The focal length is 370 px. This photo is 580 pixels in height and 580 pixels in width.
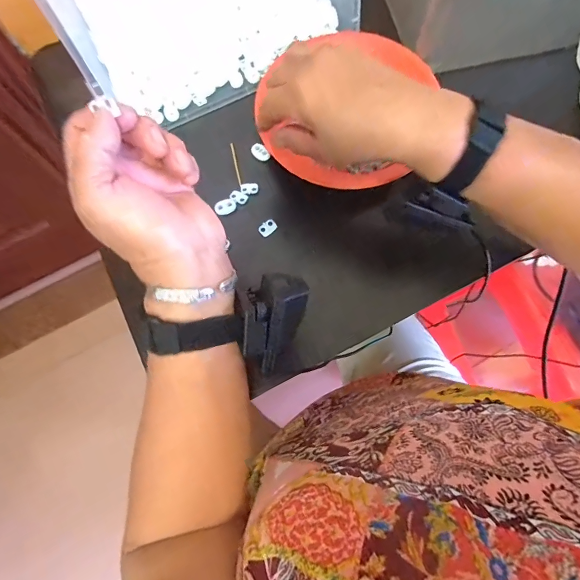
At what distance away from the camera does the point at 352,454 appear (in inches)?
10.26

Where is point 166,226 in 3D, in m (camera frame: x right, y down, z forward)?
(-0.071, -0.037, 0.213)

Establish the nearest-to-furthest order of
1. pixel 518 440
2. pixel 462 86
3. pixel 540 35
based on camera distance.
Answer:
pixel 518 440 → pixel 540 35 → pixel 462 86

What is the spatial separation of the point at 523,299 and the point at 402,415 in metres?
0.492

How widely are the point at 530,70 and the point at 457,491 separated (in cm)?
58.4

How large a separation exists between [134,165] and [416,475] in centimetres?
26.1

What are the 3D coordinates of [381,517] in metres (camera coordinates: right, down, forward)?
(0.050, 0.124, 0.203)

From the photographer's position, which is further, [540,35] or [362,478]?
[540,35]

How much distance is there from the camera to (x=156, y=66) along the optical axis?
1.392ft

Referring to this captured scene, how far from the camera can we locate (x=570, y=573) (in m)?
0.158

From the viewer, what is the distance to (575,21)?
467 mm

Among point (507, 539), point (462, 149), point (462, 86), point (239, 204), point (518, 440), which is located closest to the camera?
point (507, 539)

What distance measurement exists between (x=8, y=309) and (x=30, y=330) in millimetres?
105

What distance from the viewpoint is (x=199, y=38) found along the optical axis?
43.8cm

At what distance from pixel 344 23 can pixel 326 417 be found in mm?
448

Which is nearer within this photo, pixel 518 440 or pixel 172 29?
pixel 518 440

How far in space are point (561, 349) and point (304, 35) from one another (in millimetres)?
620

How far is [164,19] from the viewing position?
431mm

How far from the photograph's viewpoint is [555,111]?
53.8cm

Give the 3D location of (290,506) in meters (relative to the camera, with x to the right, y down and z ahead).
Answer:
(0.000, 0.131, 0.226)

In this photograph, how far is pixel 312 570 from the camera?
0.187 m

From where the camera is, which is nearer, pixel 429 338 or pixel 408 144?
pixel 408 144

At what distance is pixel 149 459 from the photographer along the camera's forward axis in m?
0.257
